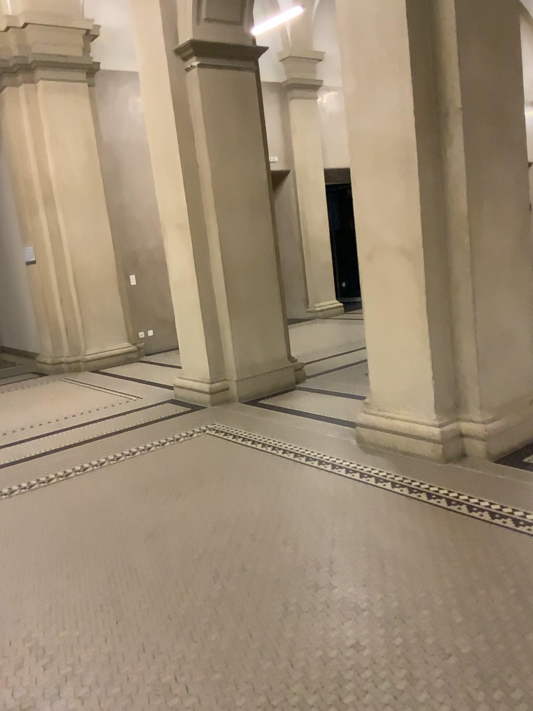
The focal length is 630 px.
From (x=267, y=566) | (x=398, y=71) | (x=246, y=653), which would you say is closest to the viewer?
(x=246, y=653)

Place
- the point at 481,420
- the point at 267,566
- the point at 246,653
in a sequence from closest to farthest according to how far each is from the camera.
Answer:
the point at 246,653 → the point at 267,566 → the point at 481,420

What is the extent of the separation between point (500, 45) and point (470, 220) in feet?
3.41

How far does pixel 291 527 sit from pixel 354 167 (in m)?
2.26

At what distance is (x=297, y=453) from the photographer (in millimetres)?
4231

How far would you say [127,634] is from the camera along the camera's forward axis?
95.2 inches

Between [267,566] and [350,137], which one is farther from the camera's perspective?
[350,137]

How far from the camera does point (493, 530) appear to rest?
113 inches

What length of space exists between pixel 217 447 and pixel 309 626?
90.6 inches

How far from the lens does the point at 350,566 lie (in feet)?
8.89

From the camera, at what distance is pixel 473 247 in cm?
382

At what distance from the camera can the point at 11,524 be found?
11.9ft

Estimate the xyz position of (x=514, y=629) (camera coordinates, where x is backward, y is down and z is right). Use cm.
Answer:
(-218, 94, 85)

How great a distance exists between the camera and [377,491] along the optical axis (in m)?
3.46

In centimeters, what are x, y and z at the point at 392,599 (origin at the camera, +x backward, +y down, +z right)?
(-244, 93, 48)

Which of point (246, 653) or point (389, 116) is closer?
point (246, 653)

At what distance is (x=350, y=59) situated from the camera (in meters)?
3.77

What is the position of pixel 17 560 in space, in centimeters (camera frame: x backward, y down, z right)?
(-316, 102, -124)

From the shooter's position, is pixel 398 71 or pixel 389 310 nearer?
pixel 398 71

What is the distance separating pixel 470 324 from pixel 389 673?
2.33m

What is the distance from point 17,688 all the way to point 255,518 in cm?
140

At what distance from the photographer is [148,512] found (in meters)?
3.52

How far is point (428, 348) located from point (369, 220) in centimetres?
90
